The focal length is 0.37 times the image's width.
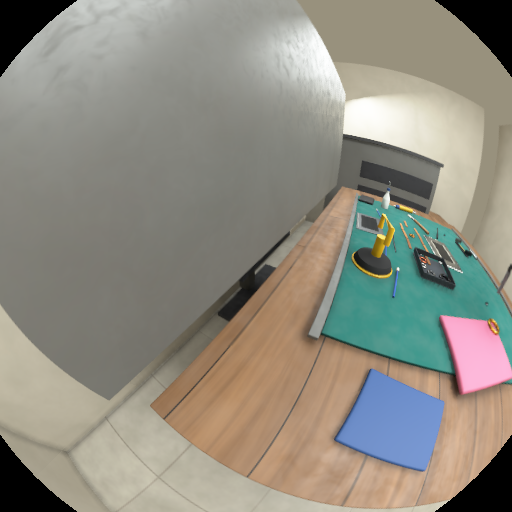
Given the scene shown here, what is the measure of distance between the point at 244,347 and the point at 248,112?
1.252 ft

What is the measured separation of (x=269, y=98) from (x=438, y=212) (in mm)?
2555

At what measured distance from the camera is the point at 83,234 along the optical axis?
4.59 inches

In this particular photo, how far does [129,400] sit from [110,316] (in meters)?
0.993

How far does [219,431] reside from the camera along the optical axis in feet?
0.520

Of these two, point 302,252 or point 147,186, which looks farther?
point 302,252

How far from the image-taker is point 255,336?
0.290 m

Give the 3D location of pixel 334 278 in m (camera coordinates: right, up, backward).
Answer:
(0.173, -0.050, -0.389)

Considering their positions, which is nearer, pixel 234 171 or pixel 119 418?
pixel 234 171

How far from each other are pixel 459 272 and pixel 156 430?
148.8 centimetres

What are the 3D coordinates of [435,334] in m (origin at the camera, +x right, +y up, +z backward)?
(0.378, -0.165, -0.241)

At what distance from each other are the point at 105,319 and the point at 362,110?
2.618m

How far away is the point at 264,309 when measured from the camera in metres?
0.340

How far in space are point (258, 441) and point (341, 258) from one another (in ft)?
1.430

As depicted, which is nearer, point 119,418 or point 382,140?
point 119,418

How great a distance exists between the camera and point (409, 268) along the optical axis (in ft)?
1.429

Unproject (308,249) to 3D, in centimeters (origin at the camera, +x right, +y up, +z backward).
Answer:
(15.0, 1.9, -52.2)

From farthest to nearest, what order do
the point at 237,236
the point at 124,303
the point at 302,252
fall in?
the point at 302,252 → the point at 237,236 → the point at 124,303

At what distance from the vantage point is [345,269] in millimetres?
431

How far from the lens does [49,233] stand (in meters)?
0.085

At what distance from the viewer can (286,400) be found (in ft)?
0.652

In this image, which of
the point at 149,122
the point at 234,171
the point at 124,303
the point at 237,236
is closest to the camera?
the point at 149,122

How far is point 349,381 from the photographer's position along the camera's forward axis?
0.213 meters
